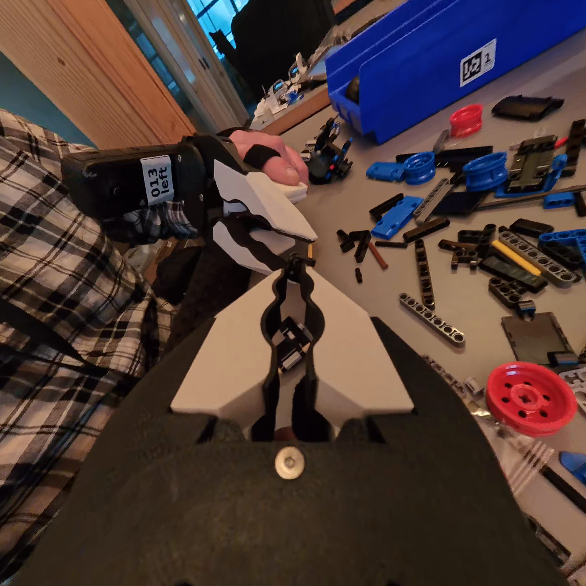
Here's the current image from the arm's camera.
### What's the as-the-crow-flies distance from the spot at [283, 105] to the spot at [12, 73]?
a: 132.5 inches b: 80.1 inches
a

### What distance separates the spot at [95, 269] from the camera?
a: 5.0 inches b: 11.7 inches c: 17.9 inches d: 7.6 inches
b

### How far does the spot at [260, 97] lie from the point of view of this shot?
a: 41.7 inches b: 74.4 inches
a

